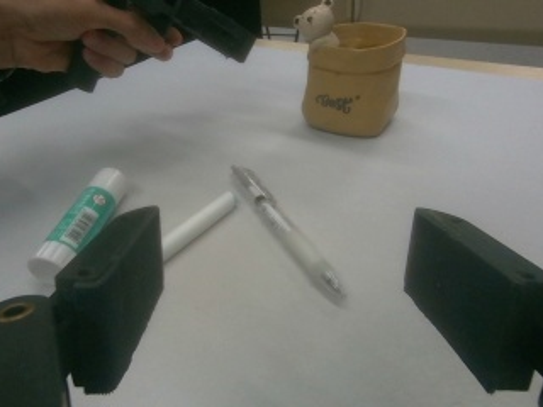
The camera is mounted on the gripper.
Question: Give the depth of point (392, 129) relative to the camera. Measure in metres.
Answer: 0.334

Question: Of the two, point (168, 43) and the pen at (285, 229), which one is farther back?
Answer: point (168, 43)

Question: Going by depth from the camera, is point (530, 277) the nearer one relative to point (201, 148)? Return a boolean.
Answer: true

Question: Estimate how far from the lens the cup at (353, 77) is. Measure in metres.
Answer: 0.292

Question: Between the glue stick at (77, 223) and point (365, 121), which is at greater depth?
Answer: point (365, 121)

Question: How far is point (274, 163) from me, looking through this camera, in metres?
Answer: 0.306

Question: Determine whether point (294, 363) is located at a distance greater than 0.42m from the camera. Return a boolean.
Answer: false

